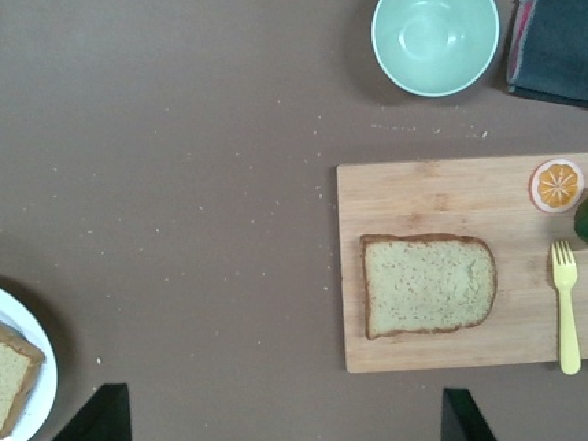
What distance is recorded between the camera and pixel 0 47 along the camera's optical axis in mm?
558

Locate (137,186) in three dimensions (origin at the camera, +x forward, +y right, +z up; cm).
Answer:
(58.2, -16.8, 3.7)

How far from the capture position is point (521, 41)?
20.15 inches

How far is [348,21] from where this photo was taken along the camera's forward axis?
0.534m

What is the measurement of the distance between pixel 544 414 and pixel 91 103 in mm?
625

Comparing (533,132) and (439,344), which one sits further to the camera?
(439,344)

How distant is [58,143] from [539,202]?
0.516 meters

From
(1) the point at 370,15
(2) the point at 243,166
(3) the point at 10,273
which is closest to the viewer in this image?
(1) the point at 370,15

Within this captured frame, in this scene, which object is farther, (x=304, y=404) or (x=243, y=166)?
(x=304, y=404)

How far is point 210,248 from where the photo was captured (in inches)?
23.37

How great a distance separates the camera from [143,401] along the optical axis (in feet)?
2.097

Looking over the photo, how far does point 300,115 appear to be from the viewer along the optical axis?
0.557 metres

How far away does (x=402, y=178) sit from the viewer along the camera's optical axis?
1.816 feet

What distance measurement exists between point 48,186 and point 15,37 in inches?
6.18

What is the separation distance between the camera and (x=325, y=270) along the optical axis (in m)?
0.594

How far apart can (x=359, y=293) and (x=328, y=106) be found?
0.678ft

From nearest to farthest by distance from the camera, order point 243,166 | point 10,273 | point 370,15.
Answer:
point 370,15, point 243,166, point 10,273

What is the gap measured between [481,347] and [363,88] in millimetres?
317

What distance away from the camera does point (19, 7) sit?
548 millimetres

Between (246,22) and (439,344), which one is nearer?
(246,22)

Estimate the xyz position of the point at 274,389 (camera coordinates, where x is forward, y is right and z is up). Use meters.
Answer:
(0.628, -0.022, -0.198)

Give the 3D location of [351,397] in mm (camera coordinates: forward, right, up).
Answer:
(626, 68, -209)

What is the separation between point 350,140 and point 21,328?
413 mm
